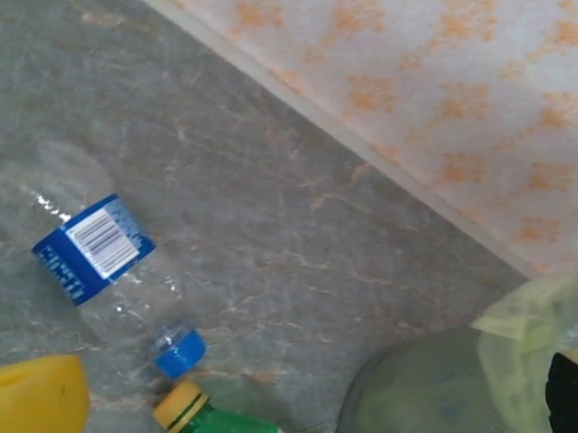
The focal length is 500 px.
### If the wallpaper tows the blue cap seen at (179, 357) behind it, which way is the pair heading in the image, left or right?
right

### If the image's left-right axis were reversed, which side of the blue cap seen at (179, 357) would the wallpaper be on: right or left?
left

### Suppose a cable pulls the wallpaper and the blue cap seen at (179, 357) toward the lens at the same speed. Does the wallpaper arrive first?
no

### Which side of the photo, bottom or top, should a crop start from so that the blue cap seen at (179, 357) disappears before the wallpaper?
bottom

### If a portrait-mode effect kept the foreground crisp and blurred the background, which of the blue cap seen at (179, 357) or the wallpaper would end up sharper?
the blue cap

